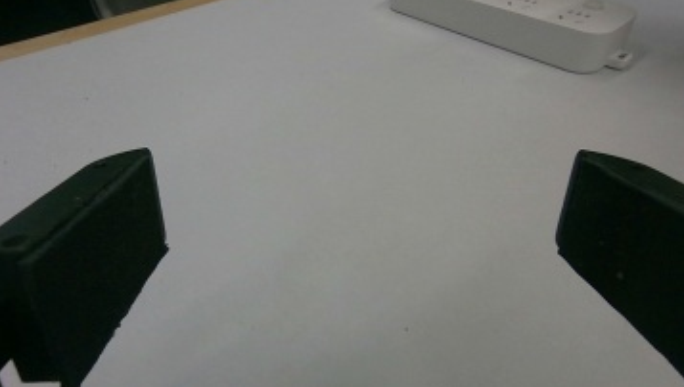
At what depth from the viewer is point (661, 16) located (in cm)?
39.1

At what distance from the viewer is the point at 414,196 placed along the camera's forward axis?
22.6cm

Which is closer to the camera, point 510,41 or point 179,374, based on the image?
point 179,374

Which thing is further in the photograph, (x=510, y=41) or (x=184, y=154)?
(x=510, y=41)

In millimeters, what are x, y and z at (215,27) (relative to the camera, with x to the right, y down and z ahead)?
(-127, -166, 407)

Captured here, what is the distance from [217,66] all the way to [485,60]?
0.732 ft

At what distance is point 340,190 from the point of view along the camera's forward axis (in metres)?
0.231

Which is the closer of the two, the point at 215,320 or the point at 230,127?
the point at 215,320

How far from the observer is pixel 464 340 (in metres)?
0.166

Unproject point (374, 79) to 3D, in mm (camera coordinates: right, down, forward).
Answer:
(25, -88, 321)

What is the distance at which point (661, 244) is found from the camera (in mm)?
72

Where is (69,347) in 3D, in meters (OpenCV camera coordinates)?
(-0.042, 0.024, 0.063)

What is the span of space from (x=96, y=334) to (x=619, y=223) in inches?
3.77

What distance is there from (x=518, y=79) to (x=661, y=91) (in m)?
0.095

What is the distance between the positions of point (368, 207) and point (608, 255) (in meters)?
0.143

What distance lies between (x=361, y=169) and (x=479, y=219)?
7.2 cm

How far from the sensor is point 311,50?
362 millimetres

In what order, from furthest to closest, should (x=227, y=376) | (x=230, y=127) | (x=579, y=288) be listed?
(x=230, y=127) → (x=579, y=288) → (x=227, y=376)

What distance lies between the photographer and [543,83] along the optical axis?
308 mm

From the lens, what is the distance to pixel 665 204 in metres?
0.071

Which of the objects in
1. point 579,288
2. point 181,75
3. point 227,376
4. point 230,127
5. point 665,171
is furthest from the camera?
point 181,75

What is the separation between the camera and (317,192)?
0.231 metres

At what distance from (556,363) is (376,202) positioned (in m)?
0.108
